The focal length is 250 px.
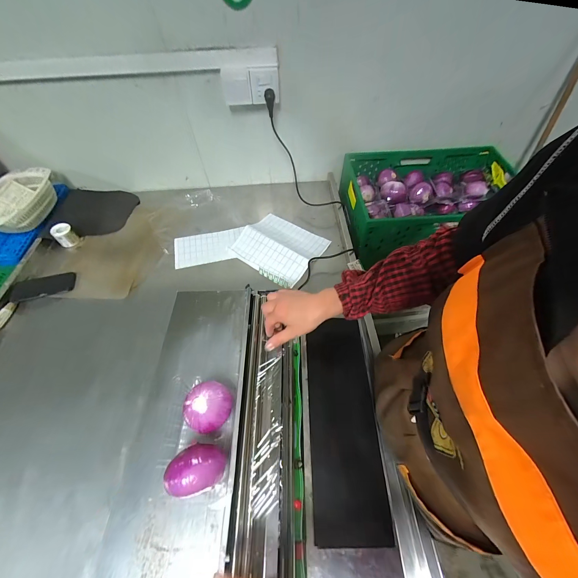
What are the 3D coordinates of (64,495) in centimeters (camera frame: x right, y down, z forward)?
(-45.5, 41.8, 50.7)

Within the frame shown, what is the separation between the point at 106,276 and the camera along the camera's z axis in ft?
2.65

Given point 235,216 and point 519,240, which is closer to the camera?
point 519,240

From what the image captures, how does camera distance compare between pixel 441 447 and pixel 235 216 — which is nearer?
pixel 441 447

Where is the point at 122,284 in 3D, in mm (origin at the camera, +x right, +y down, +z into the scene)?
(-530, -14, 797)

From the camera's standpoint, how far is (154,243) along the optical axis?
2.841ft

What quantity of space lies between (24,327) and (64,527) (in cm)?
53.5

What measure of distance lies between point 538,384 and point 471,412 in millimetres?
70

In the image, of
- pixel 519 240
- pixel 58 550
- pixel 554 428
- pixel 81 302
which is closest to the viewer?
pixel 554 428

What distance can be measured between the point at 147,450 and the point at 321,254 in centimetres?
67.5

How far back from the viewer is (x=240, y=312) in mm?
548

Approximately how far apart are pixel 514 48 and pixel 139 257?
1.42 metres

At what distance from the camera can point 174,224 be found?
0.94m

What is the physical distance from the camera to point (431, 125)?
1.04 meters

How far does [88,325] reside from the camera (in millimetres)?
748

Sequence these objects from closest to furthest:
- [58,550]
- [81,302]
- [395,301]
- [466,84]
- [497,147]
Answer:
[395,301]
[58,550]
[81,302]
[466,84]
[497,147]

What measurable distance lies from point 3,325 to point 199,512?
31.93 inches

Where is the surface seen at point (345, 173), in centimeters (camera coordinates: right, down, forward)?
(24.2, -49.1, 106.8)

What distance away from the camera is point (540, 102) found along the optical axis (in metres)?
0.92

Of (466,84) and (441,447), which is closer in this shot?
(441,447)

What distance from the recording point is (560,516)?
0.501 feet

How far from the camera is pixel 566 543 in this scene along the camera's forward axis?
14.9 cm

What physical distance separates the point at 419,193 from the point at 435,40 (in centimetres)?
44.7
